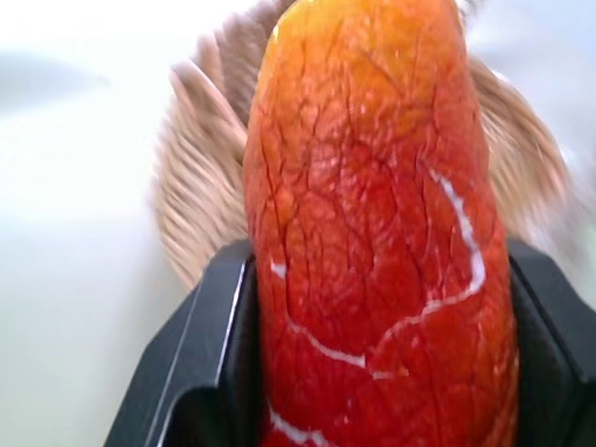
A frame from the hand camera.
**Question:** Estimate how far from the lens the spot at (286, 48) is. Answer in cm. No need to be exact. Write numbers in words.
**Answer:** seven centimetres

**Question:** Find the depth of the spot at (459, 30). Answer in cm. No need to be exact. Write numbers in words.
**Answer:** eight centimetres

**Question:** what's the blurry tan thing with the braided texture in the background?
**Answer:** It looks like a woven basket.

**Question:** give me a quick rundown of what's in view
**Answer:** A long red-orange object with a wrinkled, cracked-looking skin fills the middle of the view, between two black gripper fingers. Behind it is a blurry tan woven item that looks like a basket. The rest of the background is pale and overexposed.

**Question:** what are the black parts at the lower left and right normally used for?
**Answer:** They're gripper fingers, used for grasping and holding objects.

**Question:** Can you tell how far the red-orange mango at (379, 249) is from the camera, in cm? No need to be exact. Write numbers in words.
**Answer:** six centimetres

